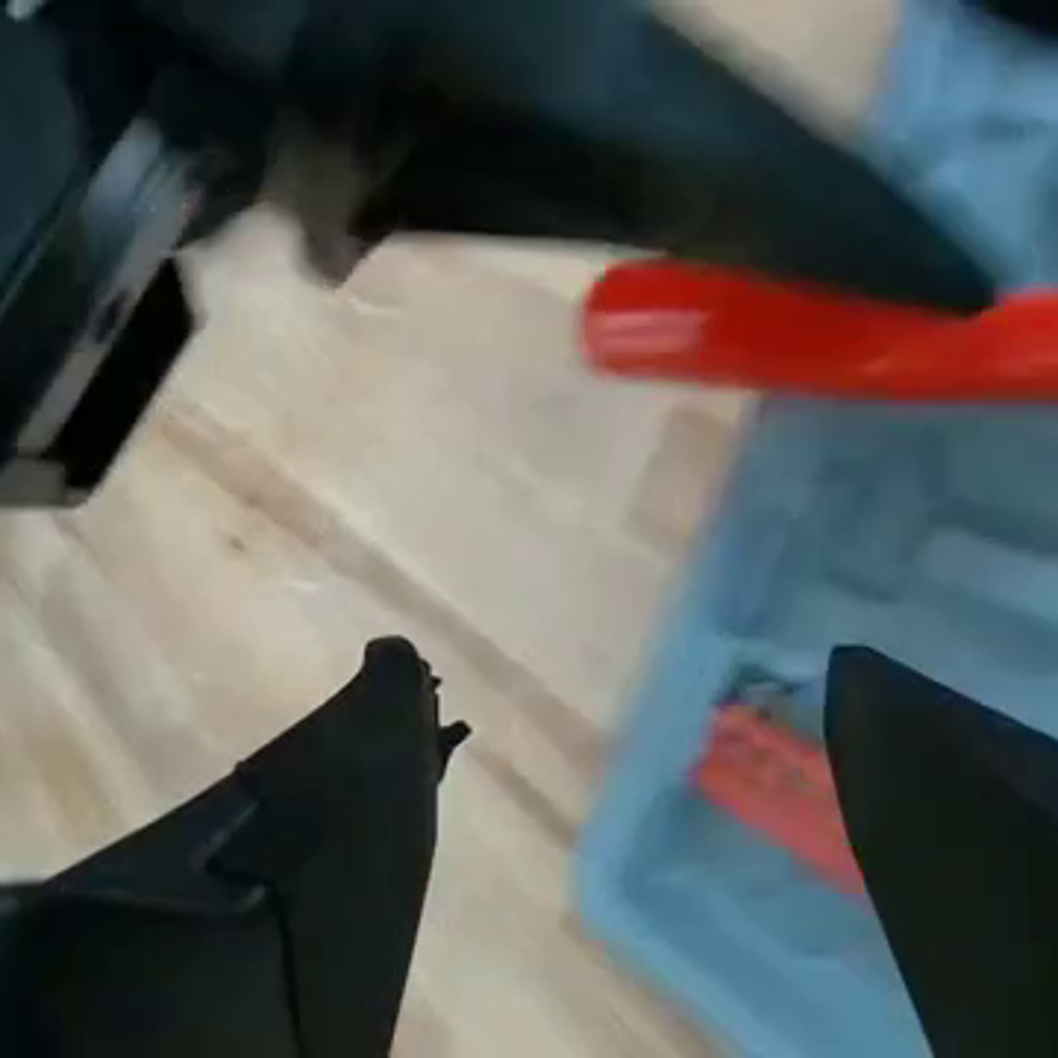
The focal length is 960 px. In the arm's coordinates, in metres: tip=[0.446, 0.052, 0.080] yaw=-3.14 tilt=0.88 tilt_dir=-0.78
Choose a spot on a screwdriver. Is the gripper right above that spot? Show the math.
Screwdriver: at (868, 333)
Spot straight below the gripper: (923, 712)
Offset right in the image ≈ 0.014 m, ignoring height (the point only appears left of the landing spot because of the viewpoint)
Offset up in the image ≈ 0.052 m
Image right, in the arm's axes = (cos(yaw), sin(yaw)) = (cos(-3.14), sin(-3.14)) = (-1.000, -0.002)
Image up, in the arm's axes = (-sin(yaw), cos(yaw)) = (0.002, -1.000)
Move = offset right × image right + offset up × image up = 0.014 × (-1.000, -0.002) + 0.052 × (0.002, -1.000) = (-0.014, -0.052) m
Target = tip + move = (0.446, 0.052) + (-0.014, -0.052) = (0.432, 0.000) m
Distance to move = √((-0.014)² + (-0.052)²) = 0.054 m
Lined up (within 0.02 m)? 0.054 ≥ 0.02, so no
